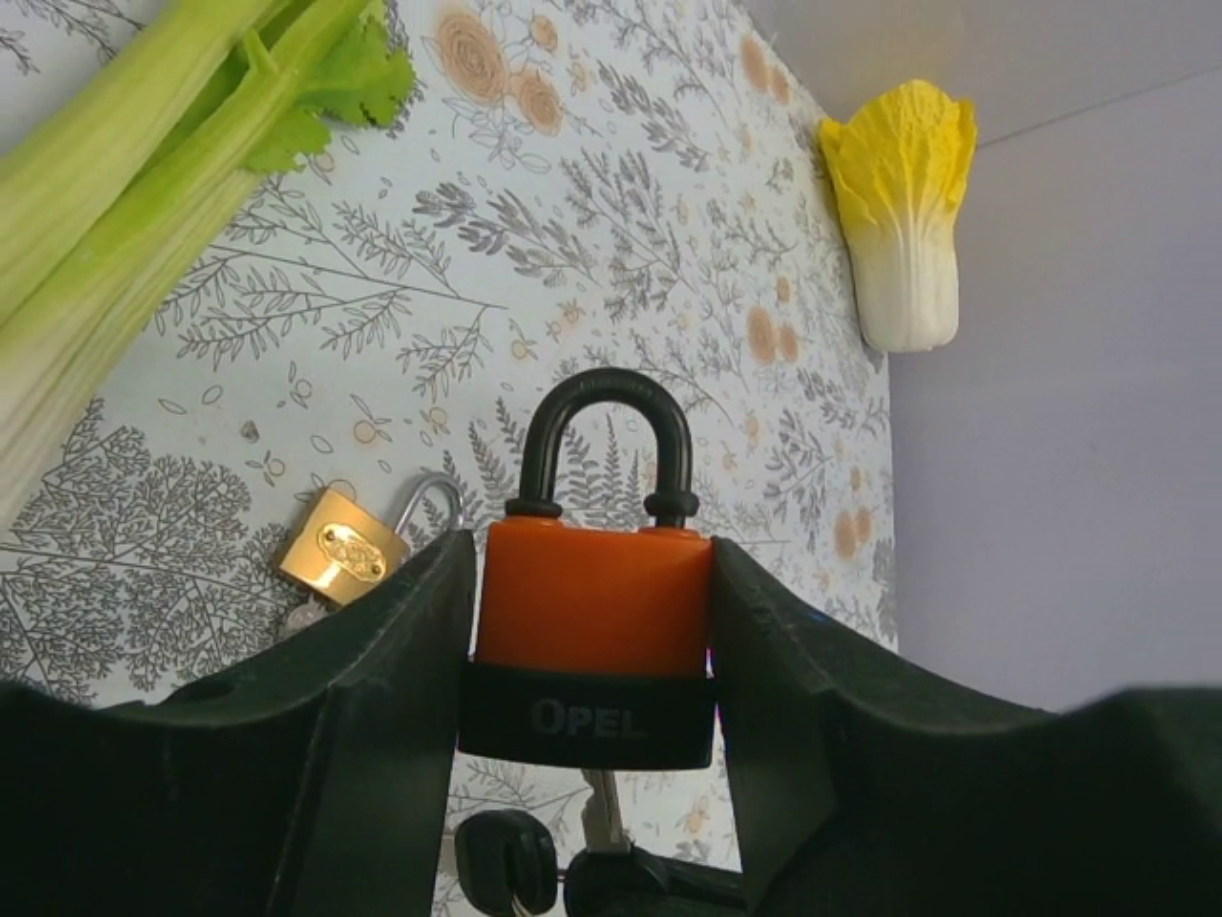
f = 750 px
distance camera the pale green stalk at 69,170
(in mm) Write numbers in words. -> One hundred seventy-five millimetres.
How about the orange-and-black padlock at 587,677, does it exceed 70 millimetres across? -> No.
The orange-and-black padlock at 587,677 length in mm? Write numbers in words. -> Seventy-one millimetres.
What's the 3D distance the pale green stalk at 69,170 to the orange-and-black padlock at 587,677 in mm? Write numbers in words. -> One hundred sixty-nine millimetres.
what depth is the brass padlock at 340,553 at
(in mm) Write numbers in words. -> Two hundred forty-two millimetres.
